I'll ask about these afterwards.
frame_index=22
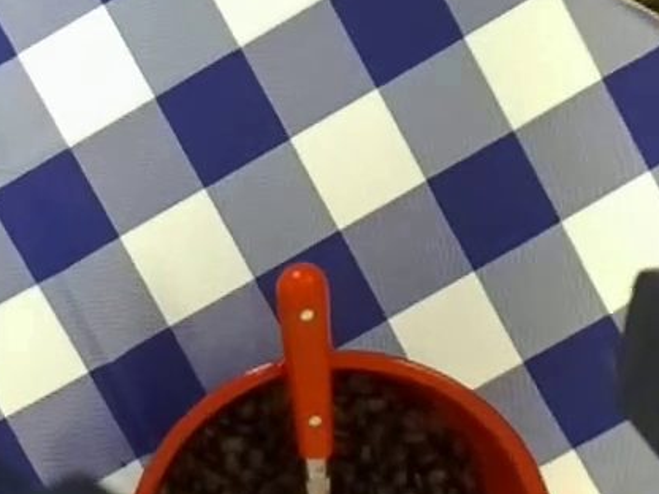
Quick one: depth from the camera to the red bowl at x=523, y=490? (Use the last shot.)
Close to 45.4 centimetres.
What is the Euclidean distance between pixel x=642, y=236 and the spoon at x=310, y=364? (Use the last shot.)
Straight line: 16.5 centimetres.
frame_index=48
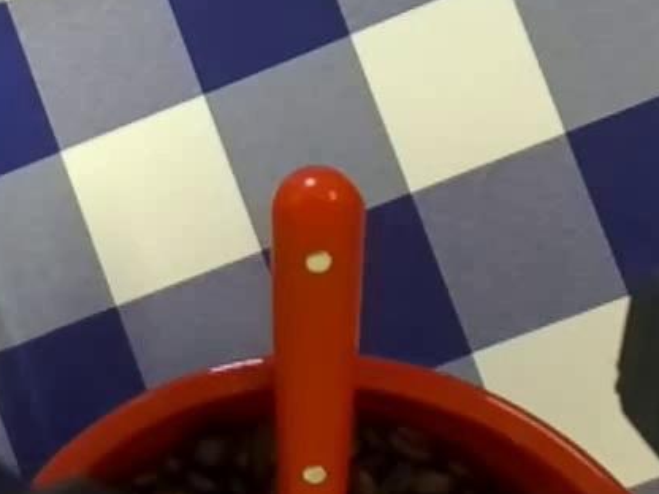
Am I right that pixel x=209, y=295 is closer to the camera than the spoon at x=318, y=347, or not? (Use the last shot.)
no
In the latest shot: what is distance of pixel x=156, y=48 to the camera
30.5 centimetres.
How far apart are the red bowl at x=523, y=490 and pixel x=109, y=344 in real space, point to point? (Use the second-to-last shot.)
Around 17.0 centimetres.
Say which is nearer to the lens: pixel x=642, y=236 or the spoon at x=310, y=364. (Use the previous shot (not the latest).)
The spoon at x=310, y=364, I think.
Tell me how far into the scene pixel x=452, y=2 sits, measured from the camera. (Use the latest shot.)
It's roughly 31.0 centimetres from the lens.
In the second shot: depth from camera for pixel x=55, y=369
30.8 centimetres, roughly.
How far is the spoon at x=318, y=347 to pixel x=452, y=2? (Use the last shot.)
I'd say 11.3 centimetres.
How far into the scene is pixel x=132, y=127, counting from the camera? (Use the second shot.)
It's about 30.6 centimetres away.
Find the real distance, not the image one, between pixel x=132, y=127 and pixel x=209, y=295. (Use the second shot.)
About 4.9 centimetres, straight-line.
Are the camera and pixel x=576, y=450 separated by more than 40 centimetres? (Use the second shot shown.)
no
